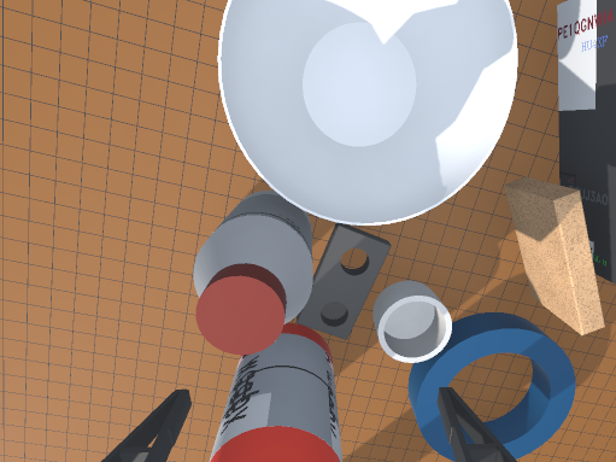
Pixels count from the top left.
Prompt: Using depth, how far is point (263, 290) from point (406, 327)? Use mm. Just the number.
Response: 159

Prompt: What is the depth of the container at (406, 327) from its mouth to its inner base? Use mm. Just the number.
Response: 23

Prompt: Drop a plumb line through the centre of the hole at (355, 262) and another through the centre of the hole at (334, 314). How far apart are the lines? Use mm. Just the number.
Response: 37

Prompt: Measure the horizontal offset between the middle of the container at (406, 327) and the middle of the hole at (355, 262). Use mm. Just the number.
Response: 54

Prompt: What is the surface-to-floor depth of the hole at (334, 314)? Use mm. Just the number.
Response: 10

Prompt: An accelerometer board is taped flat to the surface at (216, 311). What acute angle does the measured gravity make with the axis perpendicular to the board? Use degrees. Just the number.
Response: 0

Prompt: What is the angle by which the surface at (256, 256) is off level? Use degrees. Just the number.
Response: 63

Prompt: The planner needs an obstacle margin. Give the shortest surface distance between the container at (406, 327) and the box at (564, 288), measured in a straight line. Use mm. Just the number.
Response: 61

